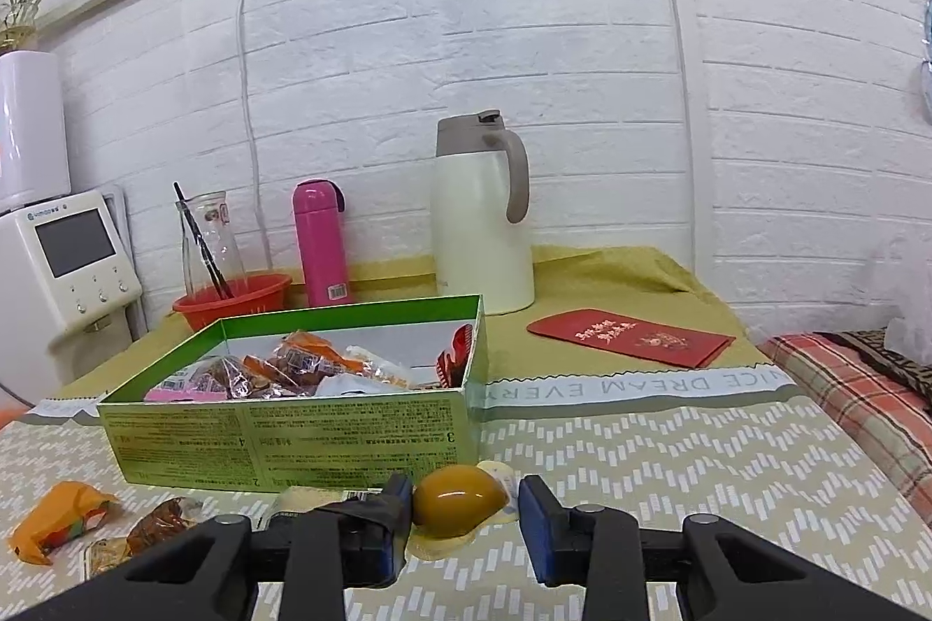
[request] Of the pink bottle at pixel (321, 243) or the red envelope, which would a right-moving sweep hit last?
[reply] the red envelope
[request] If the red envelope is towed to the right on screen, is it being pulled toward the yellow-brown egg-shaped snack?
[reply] no
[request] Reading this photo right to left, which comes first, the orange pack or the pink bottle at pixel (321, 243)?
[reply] the pink bottle
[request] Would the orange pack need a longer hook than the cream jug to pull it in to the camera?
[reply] no
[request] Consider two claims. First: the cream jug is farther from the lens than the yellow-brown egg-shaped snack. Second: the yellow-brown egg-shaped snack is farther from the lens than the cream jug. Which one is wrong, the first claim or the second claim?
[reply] the second claim
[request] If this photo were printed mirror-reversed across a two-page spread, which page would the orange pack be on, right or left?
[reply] right
